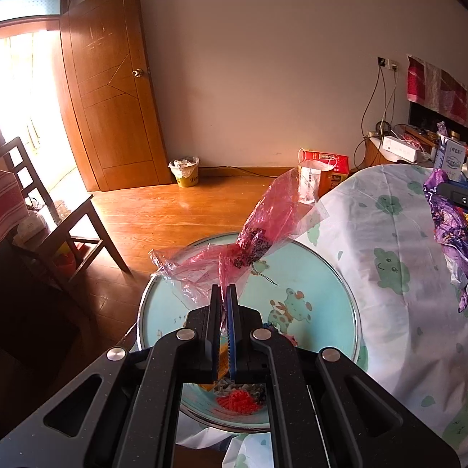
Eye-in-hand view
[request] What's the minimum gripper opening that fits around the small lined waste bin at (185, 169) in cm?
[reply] Around 20.2 cm.
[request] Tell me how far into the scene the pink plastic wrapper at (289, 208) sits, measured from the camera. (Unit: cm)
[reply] Around 14.3 cm.
